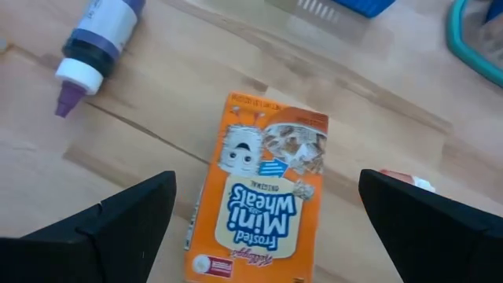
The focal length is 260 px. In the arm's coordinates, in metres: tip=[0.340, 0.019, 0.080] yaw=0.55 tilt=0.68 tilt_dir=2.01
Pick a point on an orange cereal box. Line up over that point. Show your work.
Orange cereal box: pixel (263, 193)
Spot straight below the gripper: (260, 197)
Offset right in the image ≈ 0.002 m
Offset up in the image ≈ 0.003 m
Image right, in the arm's axes = (cos(yaw), sin(yaw)) = (cos(0.55), sin(0.55)) = (0.853, 0.523)
Image up, in the arm's axes = (-sin(yaw), cos(yaw)) = (-0.523, 0.853)
Move = offset right · image right + offset up · image up = 0.002 · (0.853, 0.523) + 0.003 · (-0.523, 0.853) = (0.000, 0.004) m
Target = tip + move = (0.340, 0.019) + (0.000, 0.004) = (0.340, 0.023) m
Length of the move = √(0.000² + 0.004²) = 0.004 m
Lined up already (within 0.02 m)? 0.004 < 0.02, so yes
